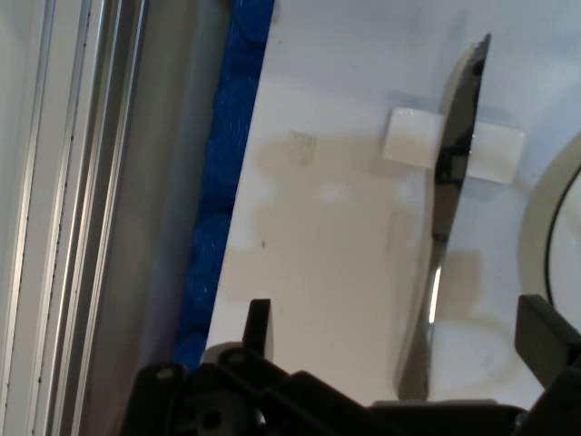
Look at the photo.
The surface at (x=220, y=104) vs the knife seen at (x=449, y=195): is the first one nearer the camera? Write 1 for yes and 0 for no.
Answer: 0
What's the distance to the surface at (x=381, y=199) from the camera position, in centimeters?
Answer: 34.4cm or so.
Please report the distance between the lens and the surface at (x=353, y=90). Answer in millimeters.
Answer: It's 342mm away.
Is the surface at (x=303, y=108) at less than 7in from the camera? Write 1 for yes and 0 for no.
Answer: 0
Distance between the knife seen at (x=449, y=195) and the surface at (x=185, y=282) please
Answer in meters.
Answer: That's roughly 0.401m.
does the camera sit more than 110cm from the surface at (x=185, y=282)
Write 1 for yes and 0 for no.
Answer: 0
